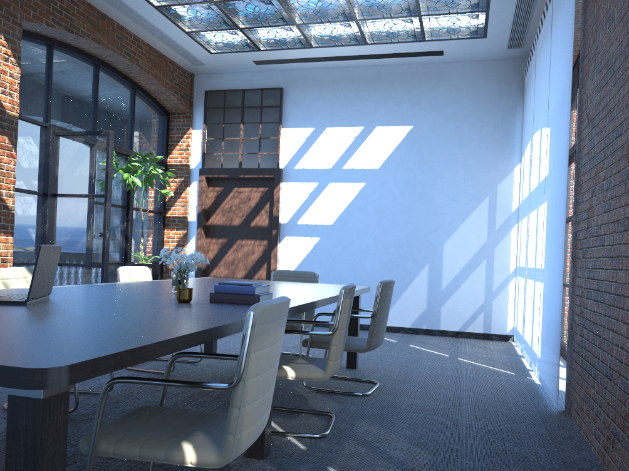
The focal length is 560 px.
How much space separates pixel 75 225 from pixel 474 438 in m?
5.24

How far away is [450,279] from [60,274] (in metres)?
5.21

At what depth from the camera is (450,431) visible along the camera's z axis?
353 centimetres

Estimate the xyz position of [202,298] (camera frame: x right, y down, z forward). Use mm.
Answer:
(-674, 378, 3336)

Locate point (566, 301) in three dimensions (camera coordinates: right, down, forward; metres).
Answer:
(3.19, 0.83, 6.99)

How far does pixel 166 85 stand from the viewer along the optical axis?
8.48m

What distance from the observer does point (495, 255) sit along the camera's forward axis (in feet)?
25.9

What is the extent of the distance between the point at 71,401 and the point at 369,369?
2734 millimetres

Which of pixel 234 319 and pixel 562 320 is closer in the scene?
pixel 234 319

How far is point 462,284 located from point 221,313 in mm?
6005

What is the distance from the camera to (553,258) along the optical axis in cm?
457

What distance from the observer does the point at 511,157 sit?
25.9 feet

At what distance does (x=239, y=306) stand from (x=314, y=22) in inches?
202

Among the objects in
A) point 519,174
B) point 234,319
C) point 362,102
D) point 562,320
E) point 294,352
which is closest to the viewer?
point 234,319

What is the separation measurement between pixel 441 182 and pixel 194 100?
4.25m

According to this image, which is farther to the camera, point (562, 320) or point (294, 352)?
point (562, 320)

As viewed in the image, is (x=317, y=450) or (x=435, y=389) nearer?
(x=317, y=450)

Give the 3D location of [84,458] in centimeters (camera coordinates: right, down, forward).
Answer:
(-118, 115, 282)

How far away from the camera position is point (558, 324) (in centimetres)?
417

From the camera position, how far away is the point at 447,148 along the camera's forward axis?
8132mm

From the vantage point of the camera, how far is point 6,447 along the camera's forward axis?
1358mm

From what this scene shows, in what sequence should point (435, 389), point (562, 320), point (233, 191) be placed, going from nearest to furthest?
point (435, 389) → point (562, 320) → point (233, 191)

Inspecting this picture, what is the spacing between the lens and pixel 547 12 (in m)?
5.83
